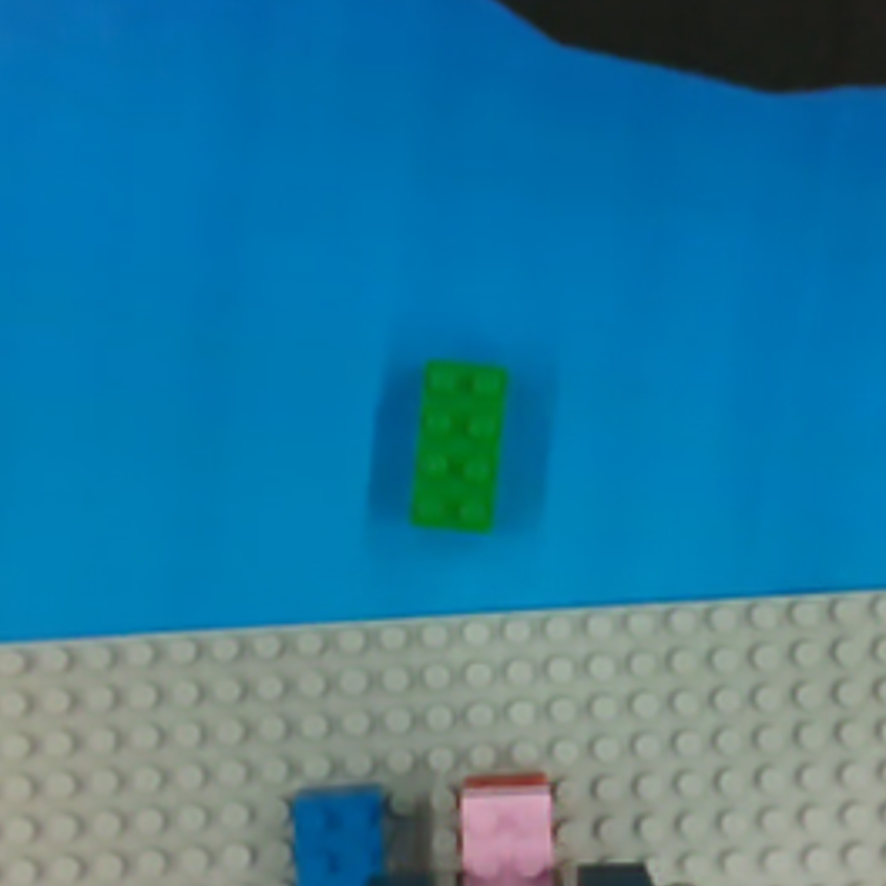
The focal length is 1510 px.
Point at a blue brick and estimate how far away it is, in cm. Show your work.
Location: (333, 810)
Edge pixels: (293, 849), (384, 849)
Apparent span = 384 - 293 = 91 px
Actual span ≈ 1.7 cm
Depth = focal length * actual span / apparent span = 1510 * 1.7 / 91 = 28.2 cm
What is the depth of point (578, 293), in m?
0.295
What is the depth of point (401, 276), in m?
0.294
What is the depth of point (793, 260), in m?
0.297
